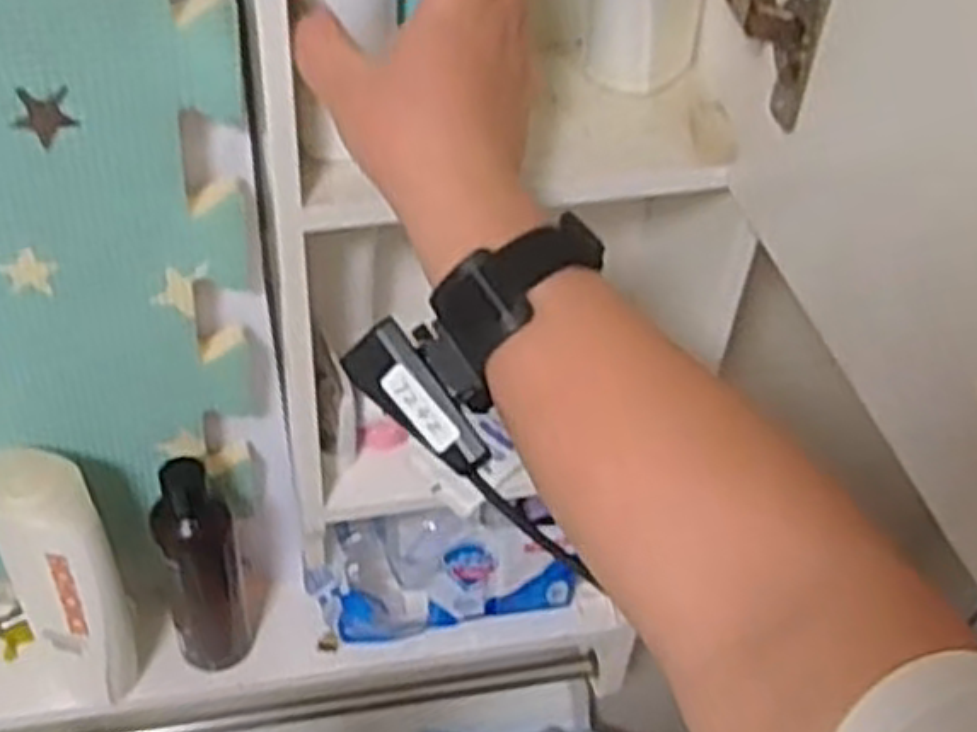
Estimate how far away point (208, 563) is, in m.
0.752
